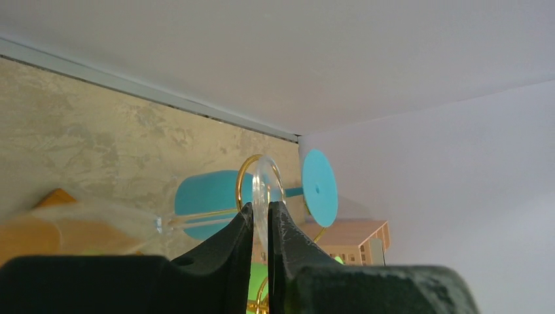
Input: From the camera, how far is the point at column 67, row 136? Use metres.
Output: Approximately 0.396 m.
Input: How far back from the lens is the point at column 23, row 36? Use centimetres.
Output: Approximately 36.4 cm.
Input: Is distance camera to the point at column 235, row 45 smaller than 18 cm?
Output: Nope
